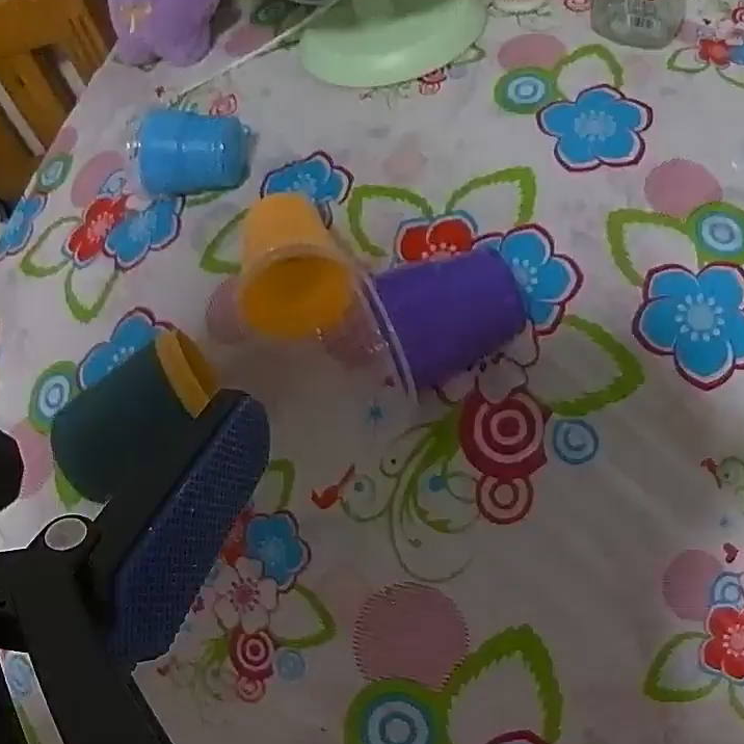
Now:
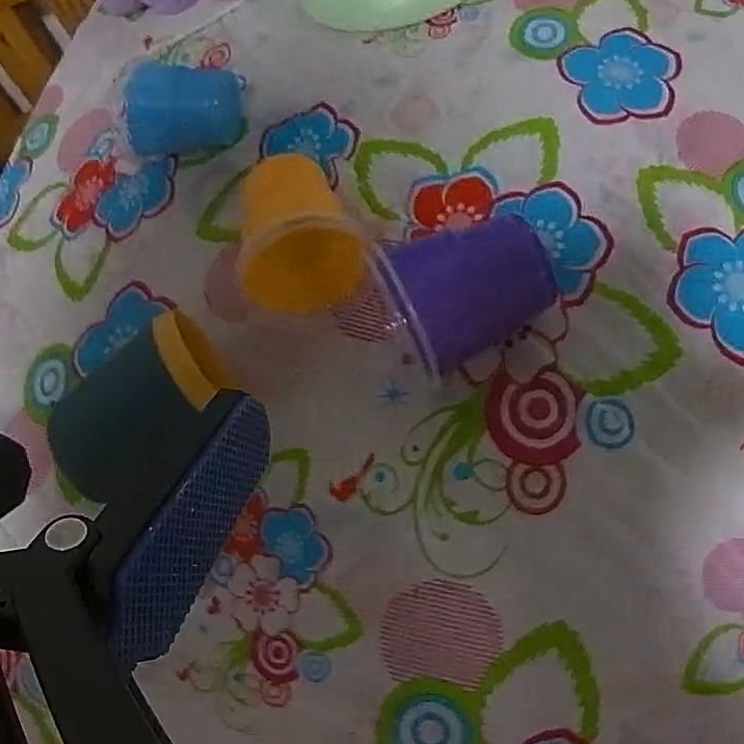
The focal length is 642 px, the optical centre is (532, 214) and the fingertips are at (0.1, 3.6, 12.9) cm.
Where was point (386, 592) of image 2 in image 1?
[361, 594]
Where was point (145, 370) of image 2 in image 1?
[147, 383]
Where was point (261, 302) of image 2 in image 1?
[256, 327]
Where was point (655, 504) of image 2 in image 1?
[617, 516]
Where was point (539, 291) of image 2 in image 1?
[512, 319]
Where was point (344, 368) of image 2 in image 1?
[330, 387]
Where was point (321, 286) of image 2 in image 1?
[312, 312]
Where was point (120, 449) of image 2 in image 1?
[119, 455]
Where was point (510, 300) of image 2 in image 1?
[485, 327]
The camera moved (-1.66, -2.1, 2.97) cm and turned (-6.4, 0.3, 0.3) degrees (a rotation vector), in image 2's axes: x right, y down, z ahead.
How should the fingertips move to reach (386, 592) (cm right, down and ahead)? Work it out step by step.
In image 1: (361, 594)
Lens distortion: noticeable, but triangulation still works here
Corrected for the turn = (361, 594) rotated by (6.4, -0.3, -0.3) degrees = (369, 504)
Disparity in y = 504 - 592 = -88 px
Pixels from centre = 504 - 214 = 290 px
Depth = (focal length · move down - pixels from centre · move ahead) / disparity = (642 · (-2.1) - 290 · 2.97) / (-88) = (-1348.2 - 861.3) / (-88) = -2209.5 / (-88) = 25.1 cm
Right of the camera ≈ -6.7 cm
Down from the camera ≈ 17.3 cm
From the fingertips = (right, down, depth) - fingertips = (-6.7, 17.3, 25.1) - (0.1, 3.6, 12.9) = (-6.8, 13.7, 12.2) cm
Between the fingers? no
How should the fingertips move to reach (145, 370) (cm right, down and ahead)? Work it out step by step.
In image 1: (147, 383)
Lens distortion: noticeable, but triangulation still works here
Corrected for the turn = (147, 383) rotated by (6.4, -0.3, -0.3) degrees = (152, 311)
Disparity in y = 311 - 370 = -59 px
Pixels from centre = 311 - 214 = 97 px
Depth = (focal length · move down - pixels from centre · move ahead) / disparity = (642 · (-2.1) - 97 · 2.97) / (-59) = (-1348.2 - 288.09) / (-59) = -1636.29 / (-59) = 27.7 cm
Right of the camera ≈ -19.7 cm
Down from the camera ≈ 8.0 cm
From the fingertips = (right, down, depth) - fingertips = (-19.7, 8.0, 27.7) - (0.1, 3.6, 12.9) = (-19.8, 4.4, 14.8) cm
Between the fingers? no
